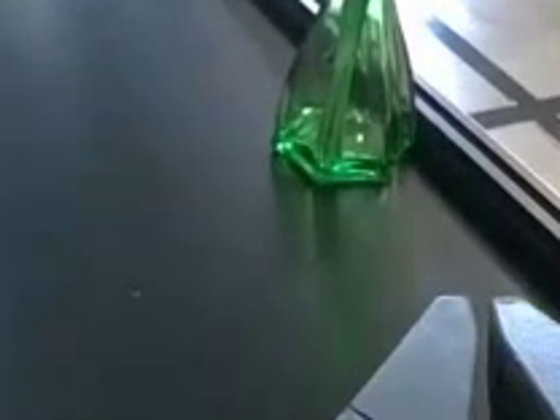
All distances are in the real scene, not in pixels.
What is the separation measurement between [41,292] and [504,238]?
178 millimetres

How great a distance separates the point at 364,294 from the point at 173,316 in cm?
7.0

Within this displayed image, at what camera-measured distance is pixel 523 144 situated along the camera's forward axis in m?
1.906

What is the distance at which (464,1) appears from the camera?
97.09 inches

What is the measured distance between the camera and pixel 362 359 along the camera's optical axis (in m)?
0.303

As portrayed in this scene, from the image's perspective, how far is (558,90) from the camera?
6.869ft

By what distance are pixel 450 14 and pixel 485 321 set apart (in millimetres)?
2213

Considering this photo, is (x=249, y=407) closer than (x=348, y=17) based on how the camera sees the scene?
Yes

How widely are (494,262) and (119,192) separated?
156 mm

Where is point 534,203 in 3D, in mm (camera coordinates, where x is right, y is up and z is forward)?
(105, 3, 349)

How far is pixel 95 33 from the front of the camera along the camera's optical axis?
0.480 metres

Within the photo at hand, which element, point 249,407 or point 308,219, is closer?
point 249,407

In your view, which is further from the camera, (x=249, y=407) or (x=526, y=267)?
(x=526, y=267)

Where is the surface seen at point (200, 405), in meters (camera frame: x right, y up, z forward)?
(-0.024, -0.062, 0.287)

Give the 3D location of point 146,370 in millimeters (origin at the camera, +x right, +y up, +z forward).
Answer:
(-42, -52, 297)

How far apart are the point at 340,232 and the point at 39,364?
0.408ft

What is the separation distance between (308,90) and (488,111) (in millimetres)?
1717

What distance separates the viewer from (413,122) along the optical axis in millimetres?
386

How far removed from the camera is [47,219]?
0.357 metres

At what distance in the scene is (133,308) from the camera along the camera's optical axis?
0.320 metres

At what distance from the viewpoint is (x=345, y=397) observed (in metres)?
0.290
